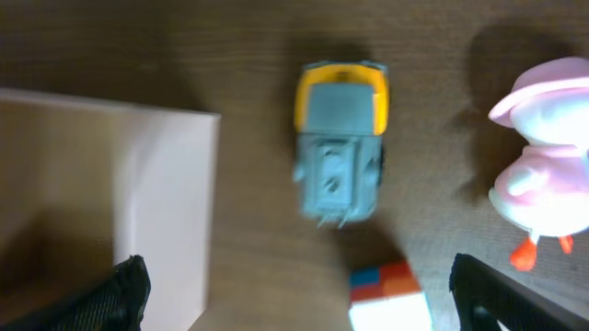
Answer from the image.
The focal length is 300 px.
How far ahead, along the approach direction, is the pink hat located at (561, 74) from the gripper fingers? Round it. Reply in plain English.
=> Along the tool axis, the pink hat located at (561, 74) sits beyond the tool tip by 0.10 metres.
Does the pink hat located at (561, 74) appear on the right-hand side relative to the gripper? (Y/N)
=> Y
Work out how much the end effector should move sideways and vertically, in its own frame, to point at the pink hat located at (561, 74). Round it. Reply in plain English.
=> Aligning the claw with the pink hat located at (561, 74) in the tool frame takes 0.15 metres right and 0.05 metres up.
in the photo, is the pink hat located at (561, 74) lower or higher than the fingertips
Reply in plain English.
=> The pink hat located at (561, 74) is higher in the photo.
